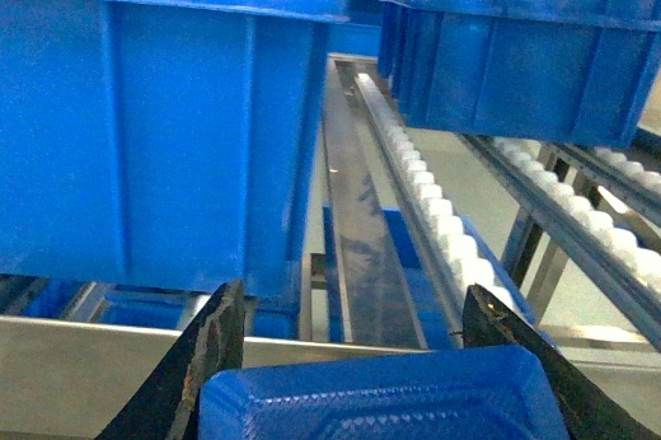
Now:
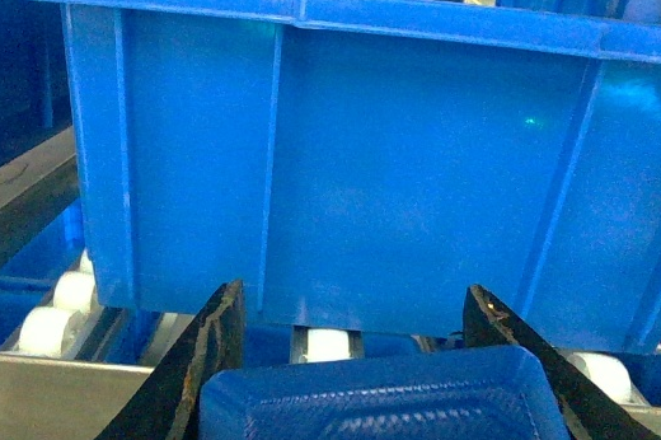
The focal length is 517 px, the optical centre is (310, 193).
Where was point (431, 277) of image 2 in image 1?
[31, 221]
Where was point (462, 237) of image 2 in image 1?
[43, 180]
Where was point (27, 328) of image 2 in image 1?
out of view
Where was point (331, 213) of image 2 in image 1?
out of view
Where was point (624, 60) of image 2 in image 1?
[107, 3]
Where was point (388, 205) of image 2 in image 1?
out of view
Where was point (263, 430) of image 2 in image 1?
on the gripper
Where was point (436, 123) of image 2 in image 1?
out of view
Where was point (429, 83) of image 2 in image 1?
out of view
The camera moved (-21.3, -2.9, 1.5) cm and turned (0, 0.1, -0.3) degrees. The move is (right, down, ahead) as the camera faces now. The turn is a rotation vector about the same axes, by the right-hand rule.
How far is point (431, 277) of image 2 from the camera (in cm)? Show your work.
In image 1: (31, 221)
Lens distortion: small
Without the rotation = (31, 221) rotated by (0, -0.1, 0.3) degrees = (30, 220)
Parallax in x = 30 - 431 = -401 px
Pixels from centre = 30 - 310 = -280 px
Depth = (focal length * move right - pixels from centre * move ahead) / parallax = (517 * (-21.3) - (-280) * 1.5) / (-401) = (-11012.1 - (-420)) / (-401) = -10592.1 / (-401) = 26.4 cm
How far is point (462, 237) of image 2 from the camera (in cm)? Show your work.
In image 1: (43, 180)
Lens distortion: small
Without the rotation = (43, 180) rotated by (0, -0.1, 0.3) degrees = (42, 179)
Parallax in x = 42 - 462 = -420 px
Pixels from centre = 42 - 310 = -268 px
Depth = (focal length * move right - pixels from centre * move ahead) / parallax = (517 * (-21.3) - (-268) * 1.5) / (-420) = (-11012.1 - (-402)) / (-420) = -10610.1 / (-420) = 25.3 cm
